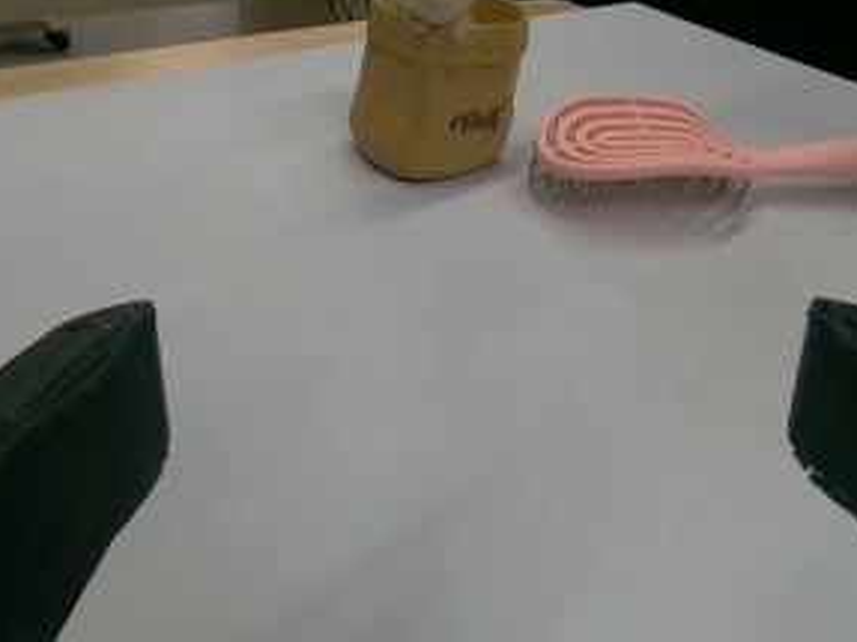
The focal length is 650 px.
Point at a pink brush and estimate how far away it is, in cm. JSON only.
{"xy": [631, 150], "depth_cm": 31.3}
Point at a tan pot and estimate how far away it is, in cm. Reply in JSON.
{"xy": [434, 103], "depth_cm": 30.1}
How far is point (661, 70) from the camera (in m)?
0.515
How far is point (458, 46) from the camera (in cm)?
28.8
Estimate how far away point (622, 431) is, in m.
0.215
